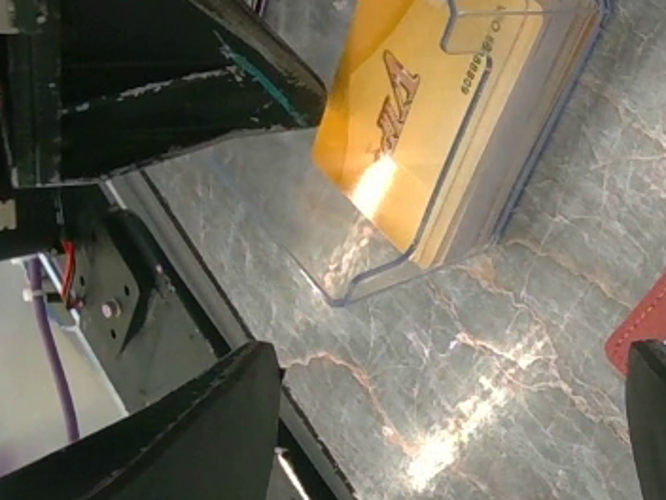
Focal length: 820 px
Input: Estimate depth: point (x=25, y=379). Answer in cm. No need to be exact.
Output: 65 centimetres
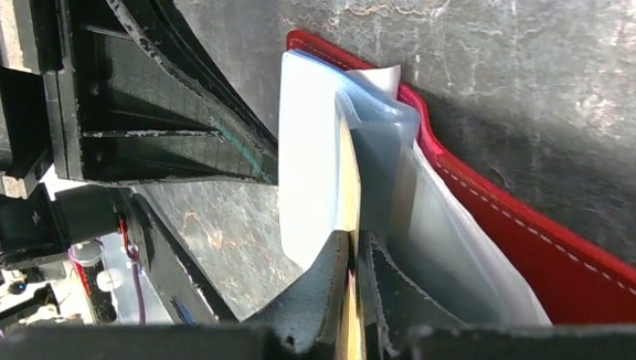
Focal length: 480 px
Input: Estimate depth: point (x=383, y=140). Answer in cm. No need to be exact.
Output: 14 centimetres
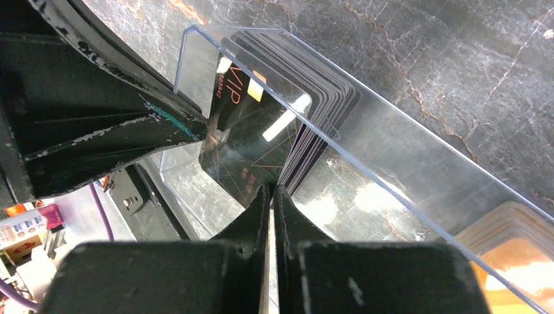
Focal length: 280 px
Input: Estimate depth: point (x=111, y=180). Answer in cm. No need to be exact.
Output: 36 centimetres
